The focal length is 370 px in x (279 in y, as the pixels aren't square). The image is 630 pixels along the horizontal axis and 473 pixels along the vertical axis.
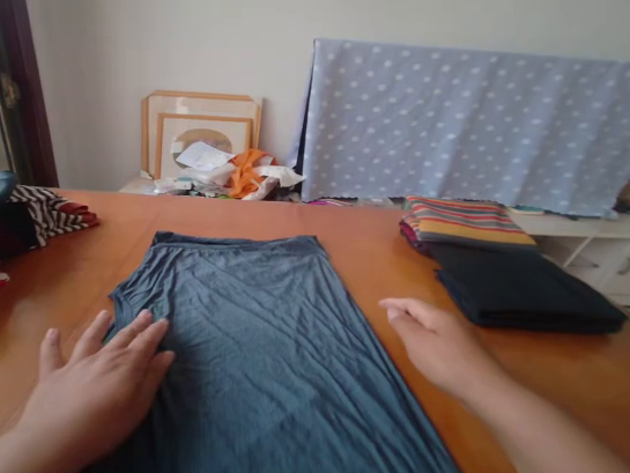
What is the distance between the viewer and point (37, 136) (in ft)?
3.73

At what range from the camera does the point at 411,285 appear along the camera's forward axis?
24.44 inches

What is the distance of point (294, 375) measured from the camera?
1.388ft

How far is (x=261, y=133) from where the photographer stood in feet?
4.76

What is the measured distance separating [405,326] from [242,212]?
1.545 ft

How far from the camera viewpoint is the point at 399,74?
1.18 m

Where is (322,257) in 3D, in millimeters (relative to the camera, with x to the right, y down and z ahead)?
(7, 40, 632)

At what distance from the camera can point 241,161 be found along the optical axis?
131.5cm

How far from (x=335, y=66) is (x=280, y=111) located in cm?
36.6

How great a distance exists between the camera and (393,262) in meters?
0.70

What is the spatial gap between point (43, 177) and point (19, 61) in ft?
1.88

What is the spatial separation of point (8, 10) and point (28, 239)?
3.408ft

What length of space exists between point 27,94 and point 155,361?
4.247ft

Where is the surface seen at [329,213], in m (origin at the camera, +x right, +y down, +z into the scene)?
(0.026, -0.073, 0.834)

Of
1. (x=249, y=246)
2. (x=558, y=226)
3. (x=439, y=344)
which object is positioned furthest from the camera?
(x=558, y=226)

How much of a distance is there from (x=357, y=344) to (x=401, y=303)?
0.09 m

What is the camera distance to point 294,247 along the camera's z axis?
25.46 inches

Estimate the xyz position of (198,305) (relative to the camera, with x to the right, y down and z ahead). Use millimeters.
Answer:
(-155, 116, 495)

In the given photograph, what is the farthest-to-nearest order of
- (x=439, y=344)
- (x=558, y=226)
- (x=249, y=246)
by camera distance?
(x=558, y=226), (x=249, y=246), (x=439, y=344)

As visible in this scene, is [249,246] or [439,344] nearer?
[439,344]

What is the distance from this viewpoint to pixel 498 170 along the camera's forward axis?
1527mm

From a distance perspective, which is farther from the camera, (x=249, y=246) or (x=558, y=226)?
(x=558, y=226)
